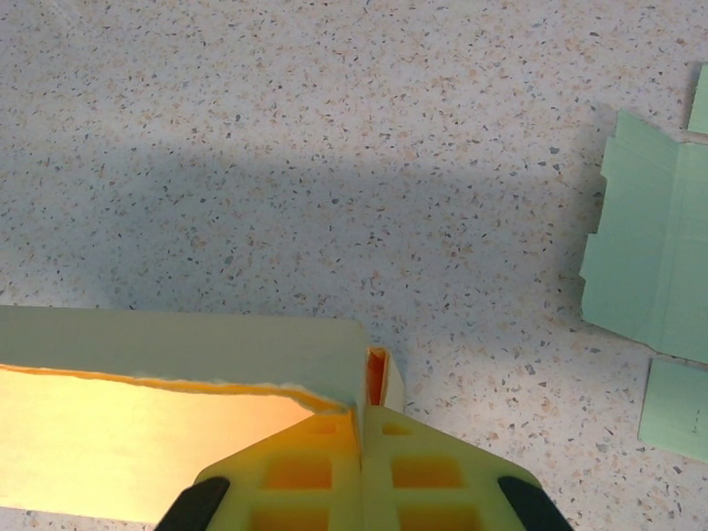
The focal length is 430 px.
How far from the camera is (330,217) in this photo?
0.221 m

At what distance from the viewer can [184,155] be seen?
0.246 m

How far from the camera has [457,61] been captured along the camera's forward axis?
231 millimetres

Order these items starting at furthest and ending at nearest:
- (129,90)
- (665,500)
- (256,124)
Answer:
(129,90) > (256,124) > (665,500)

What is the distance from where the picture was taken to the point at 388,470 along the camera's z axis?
0.066 m

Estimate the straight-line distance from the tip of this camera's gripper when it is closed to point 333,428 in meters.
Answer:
0.014

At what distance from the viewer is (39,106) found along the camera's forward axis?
27.5 centimetres

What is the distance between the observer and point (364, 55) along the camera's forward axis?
0.793 ft

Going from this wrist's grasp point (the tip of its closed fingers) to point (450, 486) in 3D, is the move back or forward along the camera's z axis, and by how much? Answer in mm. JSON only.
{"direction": "back", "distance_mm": 23}

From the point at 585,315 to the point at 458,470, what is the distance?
0.424 ft

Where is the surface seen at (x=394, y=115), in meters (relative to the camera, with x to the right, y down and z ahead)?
(0.021, -0.082, 0.229)

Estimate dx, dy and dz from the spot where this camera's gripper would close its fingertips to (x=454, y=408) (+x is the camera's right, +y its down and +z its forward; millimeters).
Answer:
(42, 26, 96)

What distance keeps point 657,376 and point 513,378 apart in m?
0.057

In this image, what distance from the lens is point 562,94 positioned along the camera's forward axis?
0.216 m

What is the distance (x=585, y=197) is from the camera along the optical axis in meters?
0.201

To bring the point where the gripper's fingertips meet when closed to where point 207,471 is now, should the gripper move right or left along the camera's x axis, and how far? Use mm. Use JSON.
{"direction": "left", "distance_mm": 24}

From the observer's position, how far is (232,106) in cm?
24.9

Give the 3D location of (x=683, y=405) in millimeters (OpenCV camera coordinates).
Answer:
(132, 55, 173)

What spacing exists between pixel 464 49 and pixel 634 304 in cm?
15.5

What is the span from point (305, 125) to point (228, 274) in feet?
0.299

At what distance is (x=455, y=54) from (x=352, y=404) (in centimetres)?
21.4

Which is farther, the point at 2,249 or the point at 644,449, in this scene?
the point at 2,249

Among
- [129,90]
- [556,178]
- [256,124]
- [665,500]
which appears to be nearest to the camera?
[665,500]

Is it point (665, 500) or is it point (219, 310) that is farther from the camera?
point (219, 310)

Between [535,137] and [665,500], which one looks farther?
[535,137]

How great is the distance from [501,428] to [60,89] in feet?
1.068

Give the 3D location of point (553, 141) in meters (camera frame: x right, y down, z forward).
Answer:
(0.097, -0.063, 0.211)
